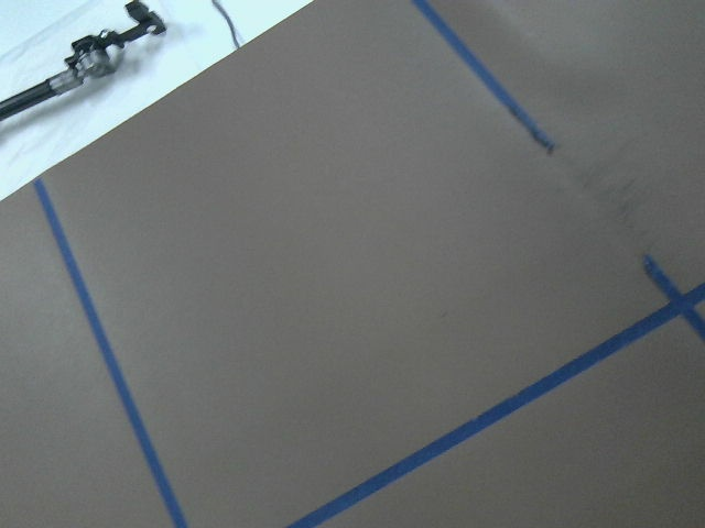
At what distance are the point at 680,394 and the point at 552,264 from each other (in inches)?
4.69

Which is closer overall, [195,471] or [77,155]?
[195,471]

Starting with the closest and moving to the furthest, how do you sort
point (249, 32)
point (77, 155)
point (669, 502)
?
point (669, 502)
point (77, 155)
point (249, 32)

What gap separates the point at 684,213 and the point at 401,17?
28.7cm

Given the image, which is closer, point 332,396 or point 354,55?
point 332,396

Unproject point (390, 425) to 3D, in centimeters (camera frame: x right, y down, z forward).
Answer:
(2.7, 11.6, 37.6)

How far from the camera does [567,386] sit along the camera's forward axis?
0.358 meters

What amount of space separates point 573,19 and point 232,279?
35.9cm

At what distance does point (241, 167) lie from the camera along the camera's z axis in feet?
1.499

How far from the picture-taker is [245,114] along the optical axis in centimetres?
47.1

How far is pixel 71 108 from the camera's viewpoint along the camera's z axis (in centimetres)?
65.0

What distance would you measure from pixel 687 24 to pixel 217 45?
495mm

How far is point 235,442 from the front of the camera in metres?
0.397

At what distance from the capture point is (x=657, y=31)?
1.344ft

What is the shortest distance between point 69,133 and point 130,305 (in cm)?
32.3

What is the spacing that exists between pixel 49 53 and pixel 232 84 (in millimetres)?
375

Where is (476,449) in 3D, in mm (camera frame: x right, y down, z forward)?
(87, 128, 360)

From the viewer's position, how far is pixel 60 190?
19.35 inches

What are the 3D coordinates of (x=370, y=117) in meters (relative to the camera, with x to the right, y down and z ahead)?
(0.015, -0.130, 0.444)

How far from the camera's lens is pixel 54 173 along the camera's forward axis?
49.9 centimetres

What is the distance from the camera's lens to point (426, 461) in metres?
0.365

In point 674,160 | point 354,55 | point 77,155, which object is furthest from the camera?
point 77,155

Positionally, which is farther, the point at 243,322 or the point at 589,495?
the point at 243,322
